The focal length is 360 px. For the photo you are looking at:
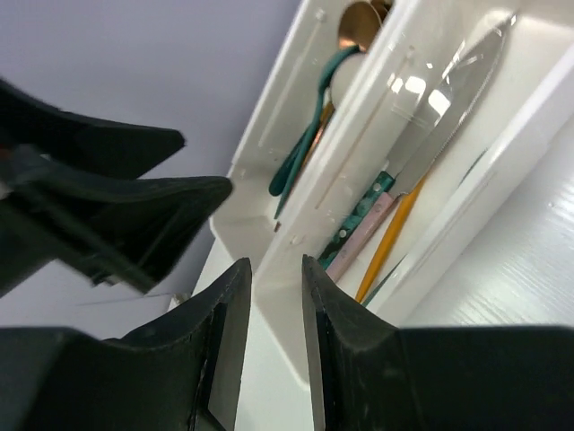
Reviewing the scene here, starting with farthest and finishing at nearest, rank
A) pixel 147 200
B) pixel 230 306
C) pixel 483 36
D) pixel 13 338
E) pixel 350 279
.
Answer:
pixel 350 279 → pixel 483 36 → pixel 147 200 → pixel 230 306 → pixel 13 338

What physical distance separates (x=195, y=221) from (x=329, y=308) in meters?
0.147

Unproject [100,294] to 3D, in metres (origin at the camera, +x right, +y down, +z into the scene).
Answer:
(-0.255, 0.103, 0.475)

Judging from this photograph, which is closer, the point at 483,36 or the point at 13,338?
the point at 13,338

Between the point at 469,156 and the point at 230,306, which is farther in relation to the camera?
the point at 469,156

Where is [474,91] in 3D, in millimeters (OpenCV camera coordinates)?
(117, -79, 220)

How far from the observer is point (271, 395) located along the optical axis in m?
0.347

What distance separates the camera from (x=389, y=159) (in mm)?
259

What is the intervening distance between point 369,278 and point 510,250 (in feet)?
0.312

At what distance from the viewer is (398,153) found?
0.255m

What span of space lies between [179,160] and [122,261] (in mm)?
245

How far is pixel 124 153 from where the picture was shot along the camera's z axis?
24.7 cm

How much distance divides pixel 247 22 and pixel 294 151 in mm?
141

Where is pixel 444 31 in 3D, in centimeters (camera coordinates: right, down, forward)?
(9.3, -11.1, 21.0)

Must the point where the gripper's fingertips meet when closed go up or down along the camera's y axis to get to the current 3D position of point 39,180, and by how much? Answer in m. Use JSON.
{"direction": "up", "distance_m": 0.034}

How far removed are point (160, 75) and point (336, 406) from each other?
1.166 ft

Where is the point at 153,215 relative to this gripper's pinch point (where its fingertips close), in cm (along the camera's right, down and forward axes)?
(-6.9, -2.0, 4.4)

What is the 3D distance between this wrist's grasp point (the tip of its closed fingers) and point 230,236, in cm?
19.2

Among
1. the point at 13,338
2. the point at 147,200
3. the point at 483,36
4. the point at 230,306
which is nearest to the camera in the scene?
the point at 13,338

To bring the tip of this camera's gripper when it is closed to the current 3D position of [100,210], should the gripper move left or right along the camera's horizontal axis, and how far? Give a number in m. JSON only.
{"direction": "left", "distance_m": 0.085}

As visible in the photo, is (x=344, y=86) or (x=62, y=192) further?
(x=344, y=86)

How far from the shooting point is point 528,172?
19.3 cm

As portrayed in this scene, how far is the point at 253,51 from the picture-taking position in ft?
1.220

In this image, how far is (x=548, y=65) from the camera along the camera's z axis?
0.193 meters

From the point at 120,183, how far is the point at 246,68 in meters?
0.255

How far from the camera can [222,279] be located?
0.113 metres

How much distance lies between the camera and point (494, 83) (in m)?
0.213
